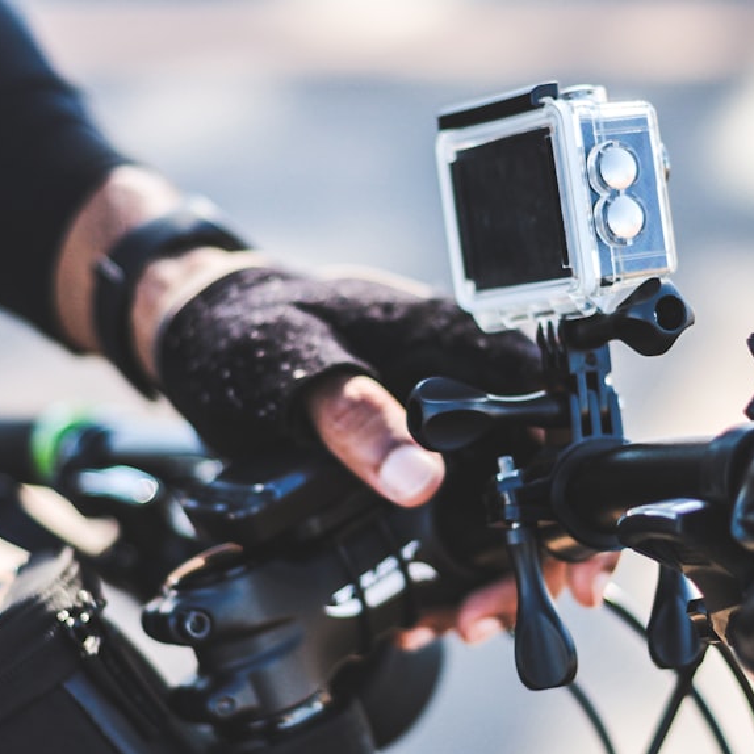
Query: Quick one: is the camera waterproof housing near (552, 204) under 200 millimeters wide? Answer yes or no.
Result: yes
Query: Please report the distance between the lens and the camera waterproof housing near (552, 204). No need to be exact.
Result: 687 millimeters
